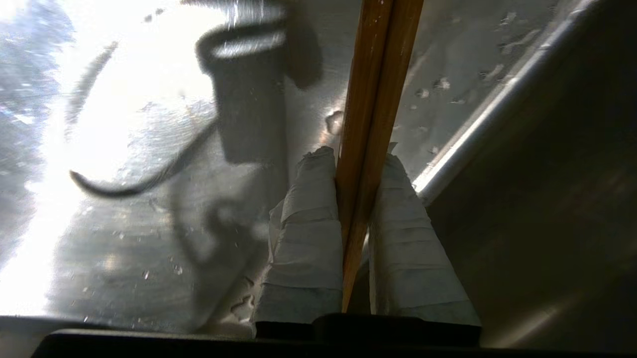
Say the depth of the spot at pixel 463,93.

Approx. 17.9 cm.

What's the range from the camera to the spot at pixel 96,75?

Approx. 13.5 cm.

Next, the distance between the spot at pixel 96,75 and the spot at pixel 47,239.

Approx. 9.4 cm.

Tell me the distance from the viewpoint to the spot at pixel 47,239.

Approx. 16.6 cm.

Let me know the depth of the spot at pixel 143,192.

Approx. 16.9 cm.

